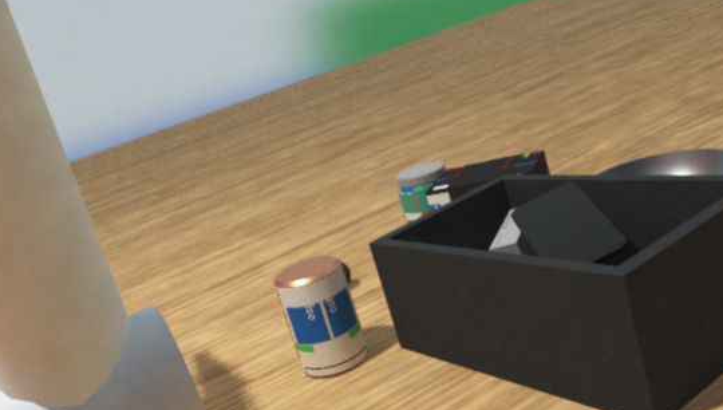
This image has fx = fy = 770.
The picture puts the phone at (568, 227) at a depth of 28 in.
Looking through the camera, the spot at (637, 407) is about 23 in away.
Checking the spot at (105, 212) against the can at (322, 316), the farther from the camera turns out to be the spot at (105, 212).
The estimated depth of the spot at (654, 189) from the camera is 29 in.
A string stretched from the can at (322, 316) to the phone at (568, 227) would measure 10 in.
